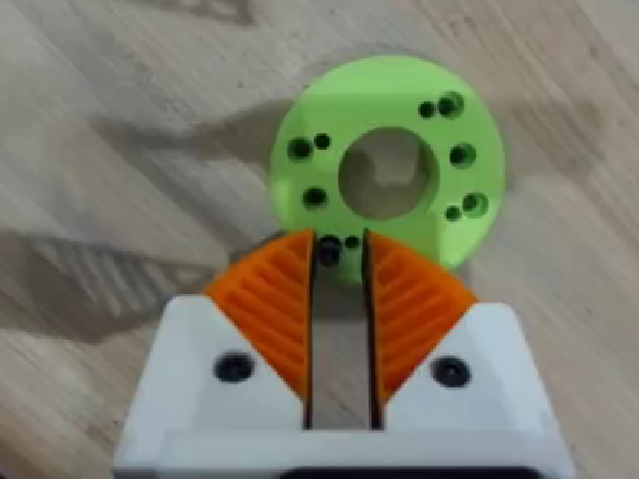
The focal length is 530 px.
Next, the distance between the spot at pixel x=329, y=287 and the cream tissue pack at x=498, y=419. not in the image
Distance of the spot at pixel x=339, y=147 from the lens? approximately 19.4 cm
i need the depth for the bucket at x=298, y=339 not found
